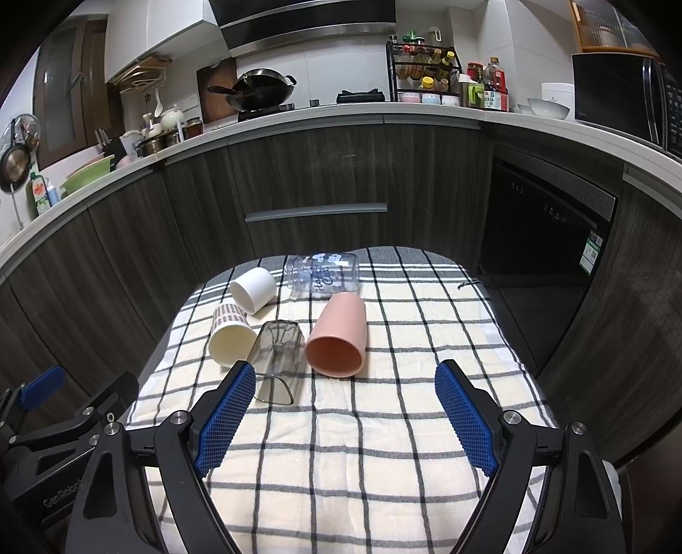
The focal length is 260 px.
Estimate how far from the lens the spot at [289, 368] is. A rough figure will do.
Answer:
30 cm.
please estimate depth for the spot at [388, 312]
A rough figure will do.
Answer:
Close to 42 cm.
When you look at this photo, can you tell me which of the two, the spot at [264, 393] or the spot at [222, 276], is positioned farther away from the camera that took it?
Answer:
Probably the spot at [222, 276].
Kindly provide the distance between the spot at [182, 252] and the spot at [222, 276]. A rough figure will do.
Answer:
My estimate is 78 cm.
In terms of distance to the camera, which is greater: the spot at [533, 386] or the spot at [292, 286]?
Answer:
The spot at [292, 286] is further away.
